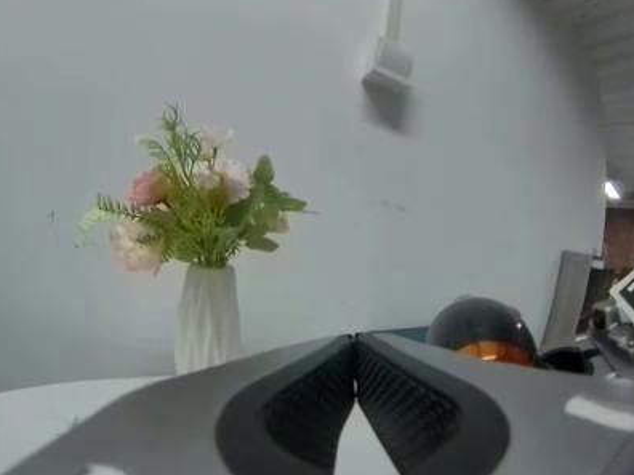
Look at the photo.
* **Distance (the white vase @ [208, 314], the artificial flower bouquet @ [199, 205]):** 10.8 cm
